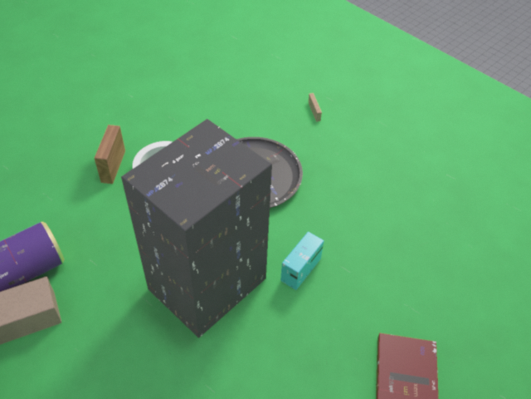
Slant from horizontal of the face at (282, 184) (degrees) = 0
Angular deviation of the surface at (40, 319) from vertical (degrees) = 0
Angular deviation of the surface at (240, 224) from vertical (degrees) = 0
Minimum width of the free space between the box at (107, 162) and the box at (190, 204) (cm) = 18.9
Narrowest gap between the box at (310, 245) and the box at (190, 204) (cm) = 2.0
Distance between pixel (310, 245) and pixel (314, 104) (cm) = 31.6
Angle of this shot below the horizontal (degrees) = 51
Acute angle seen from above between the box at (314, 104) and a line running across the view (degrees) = 76
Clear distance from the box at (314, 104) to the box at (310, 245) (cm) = 26.9
